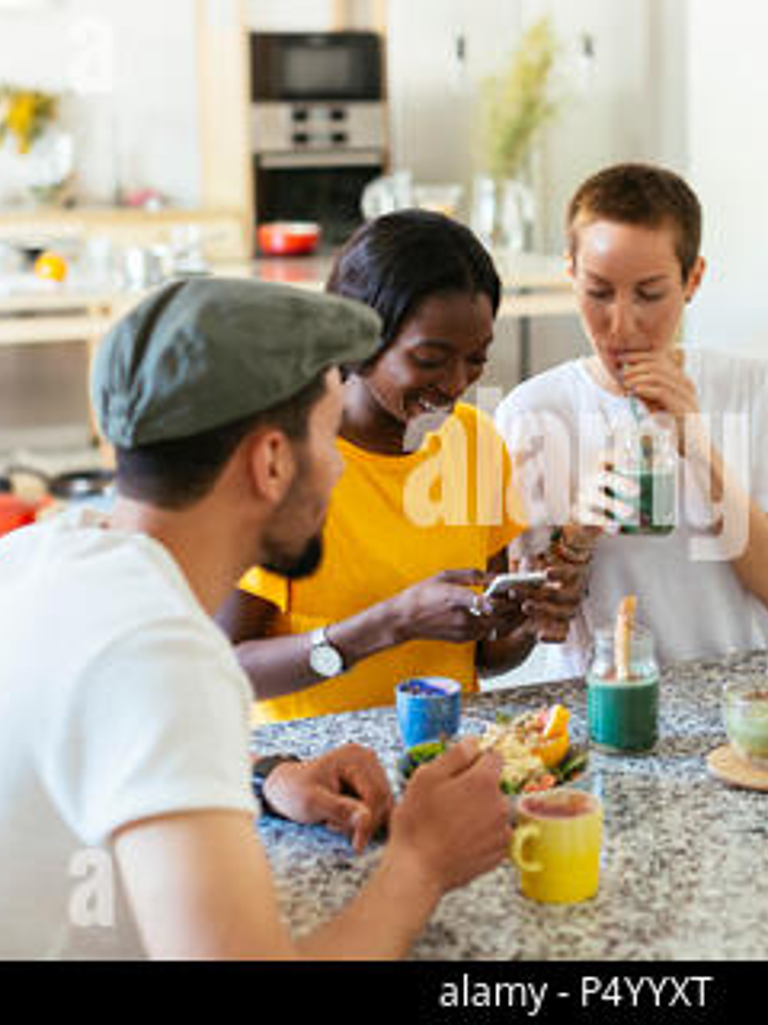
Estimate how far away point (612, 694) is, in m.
1.78
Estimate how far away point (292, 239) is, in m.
6.65
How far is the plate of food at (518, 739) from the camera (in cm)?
169.6
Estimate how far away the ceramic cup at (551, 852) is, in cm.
142.6
